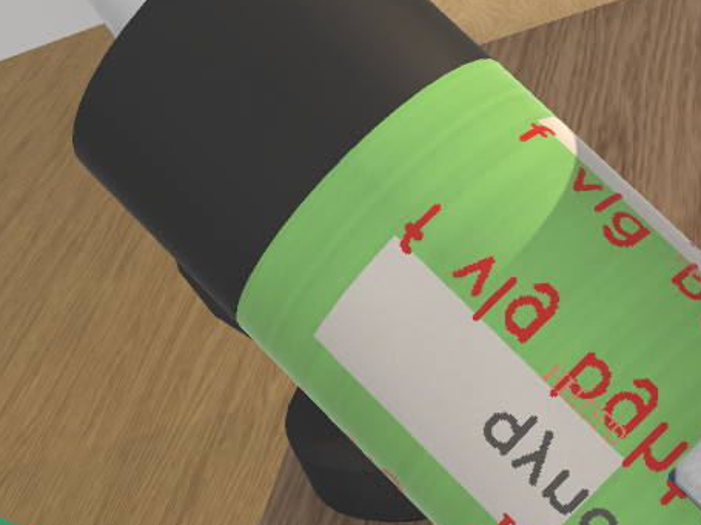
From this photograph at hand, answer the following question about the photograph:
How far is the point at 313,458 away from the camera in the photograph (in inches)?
29.46

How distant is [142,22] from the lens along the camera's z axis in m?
0.277

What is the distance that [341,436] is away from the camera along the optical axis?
749 mm

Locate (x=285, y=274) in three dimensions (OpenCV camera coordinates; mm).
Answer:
(-10, 2, 272)

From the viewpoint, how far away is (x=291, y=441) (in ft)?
2.520

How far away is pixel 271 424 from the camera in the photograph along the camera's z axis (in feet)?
9.112

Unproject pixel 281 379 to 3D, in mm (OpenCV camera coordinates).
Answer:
(-112, 189, 2891)

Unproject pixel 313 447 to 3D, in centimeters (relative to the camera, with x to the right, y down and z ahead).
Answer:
(-1.5, 7.7, 75.1)

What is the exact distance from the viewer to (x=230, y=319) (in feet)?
2.367

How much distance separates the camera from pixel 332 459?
739 mm

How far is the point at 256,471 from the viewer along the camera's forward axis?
2.671 metres

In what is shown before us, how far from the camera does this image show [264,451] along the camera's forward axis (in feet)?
8.902
